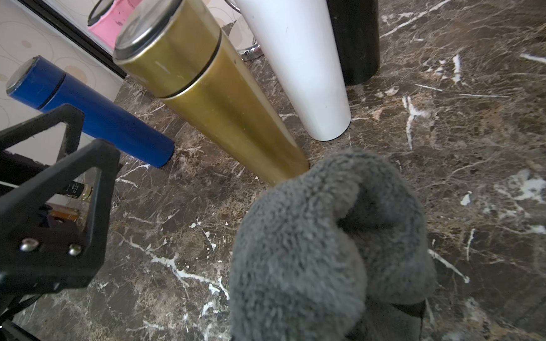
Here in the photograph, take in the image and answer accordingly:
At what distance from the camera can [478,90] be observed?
0.230m

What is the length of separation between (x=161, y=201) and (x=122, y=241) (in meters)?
0.108

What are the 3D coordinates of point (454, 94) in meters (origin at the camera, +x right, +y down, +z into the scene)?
(0.209, -0.082, 0.239)

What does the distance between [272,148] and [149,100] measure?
54.2cm

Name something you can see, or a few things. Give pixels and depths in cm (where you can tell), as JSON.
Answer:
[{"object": "gold thermos", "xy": [221, 97], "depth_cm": 14.3}, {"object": "bunched grey cloth", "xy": [325, 242]}]

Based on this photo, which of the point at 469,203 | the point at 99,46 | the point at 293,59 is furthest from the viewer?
the point at 99,46

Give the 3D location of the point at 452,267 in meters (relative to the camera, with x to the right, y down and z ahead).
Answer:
(0.162, 0.081, 0.188)

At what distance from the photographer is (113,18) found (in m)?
0.189

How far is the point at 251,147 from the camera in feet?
0.621

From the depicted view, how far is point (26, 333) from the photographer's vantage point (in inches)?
17.30

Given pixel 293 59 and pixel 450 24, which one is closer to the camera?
pixel 293 59

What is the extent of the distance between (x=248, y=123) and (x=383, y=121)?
187 millimetres

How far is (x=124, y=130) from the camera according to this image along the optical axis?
14.21 inches

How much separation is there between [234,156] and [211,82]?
0.080m

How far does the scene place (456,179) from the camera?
210mm

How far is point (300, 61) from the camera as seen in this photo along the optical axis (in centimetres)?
18.0

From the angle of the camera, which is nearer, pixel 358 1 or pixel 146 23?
pixel 146 23

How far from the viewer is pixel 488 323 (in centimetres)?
16.7
